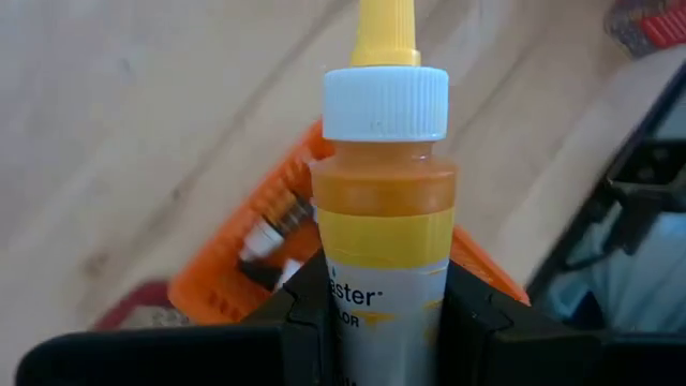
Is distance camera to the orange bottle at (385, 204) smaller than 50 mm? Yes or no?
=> No.
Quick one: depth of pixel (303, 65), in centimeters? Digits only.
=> 21.0
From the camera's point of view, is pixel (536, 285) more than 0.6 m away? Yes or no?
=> No.
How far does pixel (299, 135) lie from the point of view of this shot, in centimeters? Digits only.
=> 21.2
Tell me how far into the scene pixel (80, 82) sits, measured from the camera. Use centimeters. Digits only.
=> 18.4
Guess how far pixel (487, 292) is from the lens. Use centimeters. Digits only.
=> 7.3
